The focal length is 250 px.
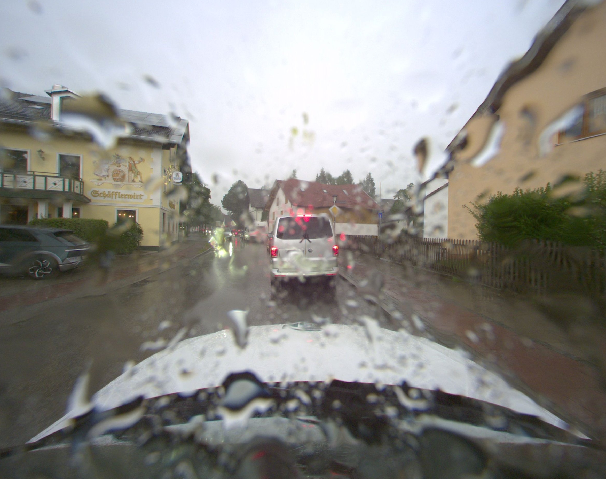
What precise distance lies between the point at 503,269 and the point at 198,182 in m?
33.8

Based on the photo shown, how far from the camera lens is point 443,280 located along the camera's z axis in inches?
264

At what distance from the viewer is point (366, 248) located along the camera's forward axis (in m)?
13.2

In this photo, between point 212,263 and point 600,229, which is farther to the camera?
point 212,263

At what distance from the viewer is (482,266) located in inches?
237

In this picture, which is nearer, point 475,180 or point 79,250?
point 79,250

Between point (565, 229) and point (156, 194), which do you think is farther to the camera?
point (156, 194)

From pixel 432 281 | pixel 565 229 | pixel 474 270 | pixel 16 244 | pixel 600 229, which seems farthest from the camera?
pixel 16 244

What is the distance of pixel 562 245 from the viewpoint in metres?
4.40

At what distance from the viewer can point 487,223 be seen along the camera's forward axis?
19.1 ft

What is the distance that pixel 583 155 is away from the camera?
698 centimetres

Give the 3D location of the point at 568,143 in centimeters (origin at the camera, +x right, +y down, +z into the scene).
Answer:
(766, -275, 724)

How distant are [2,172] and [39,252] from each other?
10.1m

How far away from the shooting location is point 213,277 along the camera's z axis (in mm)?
8115

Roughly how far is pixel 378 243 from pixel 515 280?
668 centimetres

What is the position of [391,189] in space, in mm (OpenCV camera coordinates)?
(9547, -5422, 27102)

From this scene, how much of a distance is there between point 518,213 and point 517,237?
530 millimetres

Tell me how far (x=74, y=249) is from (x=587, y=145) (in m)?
15.7

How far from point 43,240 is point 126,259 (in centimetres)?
587

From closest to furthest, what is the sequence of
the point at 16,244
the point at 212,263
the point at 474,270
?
1. the point at 474,270
2. the point at 16,244
3. the point at 212,263

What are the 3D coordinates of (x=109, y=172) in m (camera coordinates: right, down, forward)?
(-11.47, -3.94, 14.49)

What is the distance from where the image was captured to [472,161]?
389 inches

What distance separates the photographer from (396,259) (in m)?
10.2
